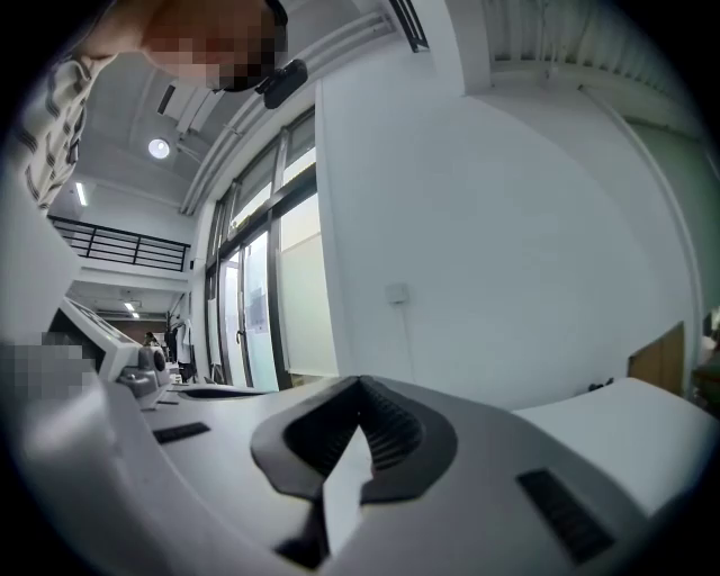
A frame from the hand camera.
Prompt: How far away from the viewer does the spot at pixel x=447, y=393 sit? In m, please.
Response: 0.58 m.

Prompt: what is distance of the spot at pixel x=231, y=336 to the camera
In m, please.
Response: 2.11 m.

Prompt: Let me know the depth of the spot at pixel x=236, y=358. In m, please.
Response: 1.99 m.

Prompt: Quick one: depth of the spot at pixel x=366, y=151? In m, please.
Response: 0.88 m.

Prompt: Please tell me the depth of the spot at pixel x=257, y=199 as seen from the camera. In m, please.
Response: 2.11 m.

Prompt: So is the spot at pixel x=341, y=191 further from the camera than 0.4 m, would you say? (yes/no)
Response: Yes.

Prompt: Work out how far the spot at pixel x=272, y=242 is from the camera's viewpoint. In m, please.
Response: 1.66 m.

